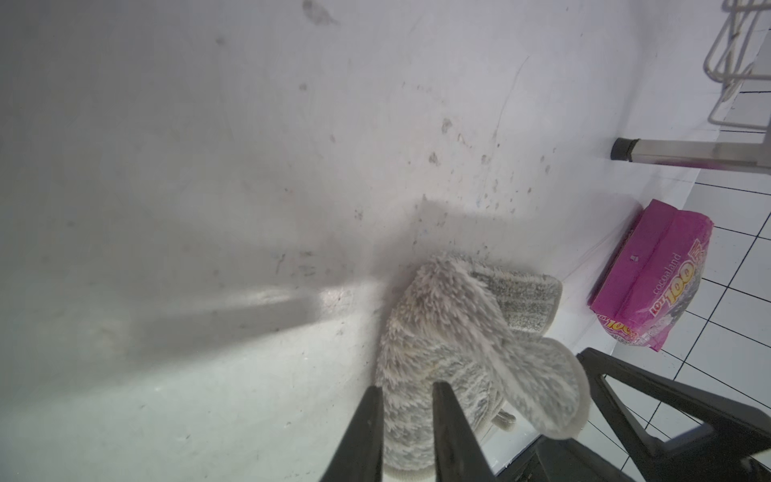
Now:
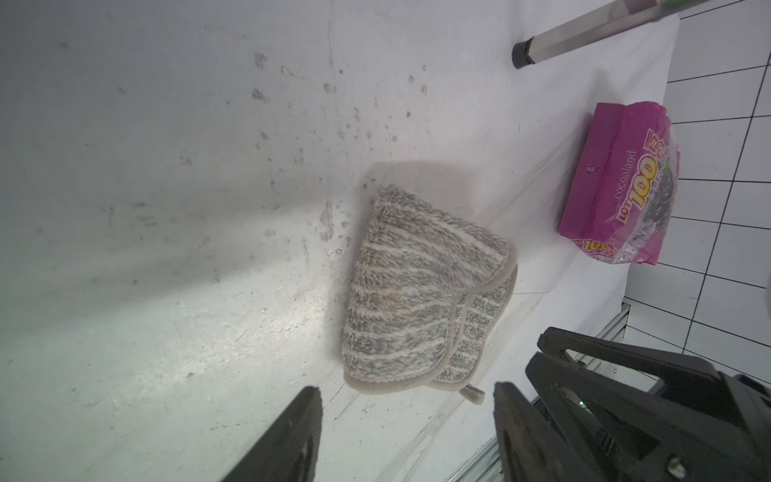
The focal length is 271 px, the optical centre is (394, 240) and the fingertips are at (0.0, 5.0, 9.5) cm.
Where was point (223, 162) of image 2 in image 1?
[386, 218]
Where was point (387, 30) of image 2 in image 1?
[541, 113]
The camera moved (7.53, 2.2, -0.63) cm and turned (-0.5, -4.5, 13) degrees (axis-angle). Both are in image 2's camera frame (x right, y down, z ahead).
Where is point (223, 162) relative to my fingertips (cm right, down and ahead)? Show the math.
Same point in image 1: (386, 218)
Lens distortion: small
Corrected for the turn = (386, 218) rotated by (0.5, 4.5, -13) degrees = (402, 216)
Shift in x = 402 − 223 = 179 px
Pixels from centre = 402 − 394 = 8 px
Depth = (focal length × move right − pixels from centre × move ahead) / shift = (271 × 7.53 − 8 × (-0.63)) / 179 = (2040.63 − (-5.04)) / 179 = 2045.67 / 179 = 11.4 cm
Right of the camera ≈ -7.2 cm
Down from the camera ≈ -3.1 cm
Offset = (right, down, depth) − fingertips = (-7.2, -3.1, 11.4) − (0.0, 5.0, 9.5) = (-7.2, -8.1, 1.9) cm
If I closed now, would that point be between the fingertips? no
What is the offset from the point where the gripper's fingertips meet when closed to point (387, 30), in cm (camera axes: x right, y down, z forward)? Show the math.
Same point in image 1: (541, 113)
Lens distortion: small
Corrected for the turn = (541, 113) rotated by (0.5, 4.5, -13) degrees = (535, 71)
Shift in x = 535 − 387 = 148 px
Pixels from centre = 535 − 394 = 141 px
Depth = (focal length × move right − pixels from centre × move ahead) / shift = (271 × 7.53 − 141 × (-0.63)) / 148 = (2040.63 − (-88.83)) / 148 = 2129.46 / 148 = 14.4 cm
Right of the camera ≈ -0.4 cm
Down from the camera ≈ -10.5 cm
Offset = (right, down, depth) − fingertips = (-0.4, -10.5, 14.4) − (0.0, 5.0, 9.5) = (-0.4, -15.5, 4.9) cm
If I closed now, would that point be between the fingertips? no
